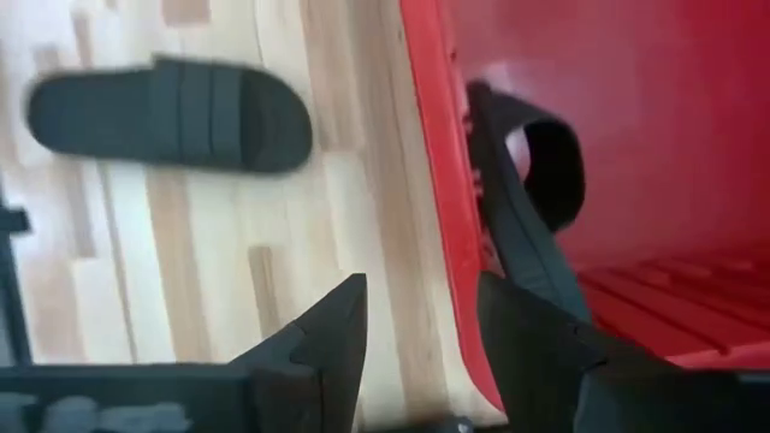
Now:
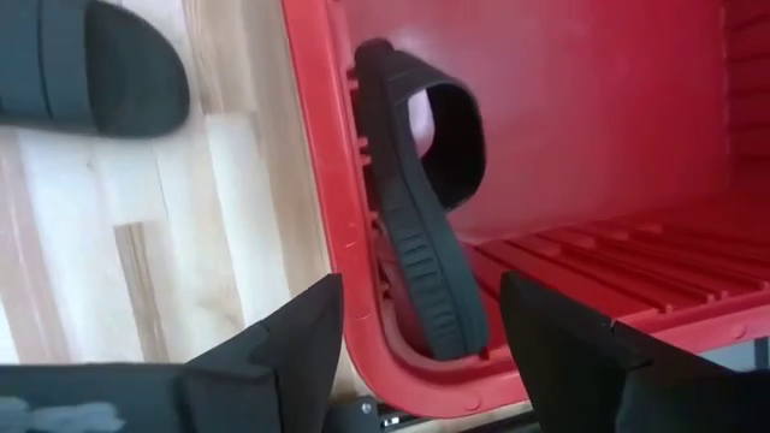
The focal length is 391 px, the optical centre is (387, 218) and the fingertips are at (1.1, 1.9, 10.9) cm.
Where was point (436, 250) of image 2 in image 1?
[546, 270]
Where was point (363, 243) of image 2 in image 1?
[478, 263]
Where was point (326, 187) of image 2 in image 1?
[445, 214]
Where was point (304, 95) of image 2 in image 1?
[429, 137]
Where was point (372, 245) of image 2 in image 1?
[484, 266]
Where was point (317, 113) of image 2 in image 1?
[438, 152]
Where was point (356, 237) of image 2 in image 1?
[472, 258]
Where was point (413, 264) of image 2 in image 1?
[526, 282]
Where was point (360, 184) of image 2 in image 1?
[474, 211]
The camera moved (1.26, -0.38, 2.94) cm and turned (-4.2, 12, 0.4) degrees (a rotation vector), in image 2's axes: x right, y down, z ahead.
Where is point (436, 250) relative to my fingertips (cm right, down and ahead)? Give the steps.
Match in image 1: (546, 270)
Lens distortion: small, but the point shifts too little to triangulate reliably
Depth by eye ≈ 16.2 cm
Right of the camera = (x - centre x) · depth / focal length = (436 - 387) · 16.2 / 391 = 2.0 cm
Down from the camera = (y - centre y) · depth / focal length = (250 - 218) · 16.2 / 391 = 1.3 cm
Offset = (right, down, depth) - fingertips = (2.0, 1.3, 16.2) - (1.1, 1.9, 10.9) = (0.9, -0.6, 5.3) cm
Between the fingers? no
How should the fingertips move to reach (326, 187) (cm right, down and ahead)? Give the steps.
Match in image 1: (445, 214)
Lens distortion: small
With the camera's turn undone = (445, 214) rotated by (4.2, -12, -0.4) degrees = (363, 185)
Shift in x = 363 - 326 = 37 px
Pixels from centre = 363 - 387 = -24 px
Depth = (focal length · move right - pixels from centre · move ahead) / shift = (391 · 1.26 - (-24) · 2.94) / 37 = (492.66 - (-70.56)) / 37 = 563.22 / 37 = 15.2 cm
Right of the camera = (x - centre x) · depth / focal length = (326 - 387) · 15.2 / 391 = -2.4 cm
Down from the camera = (y - centre y) · depth / focal length = (187 - 218) · 15.2 / 391 = -1.2 cm
Offset = (right, down, depth) - fingertips = (-2.4, -1.2, 15.2) - (1.1, 1.9, 10.9) = (-3.5, -3.1, 4.3) cm
Between the fingers? no
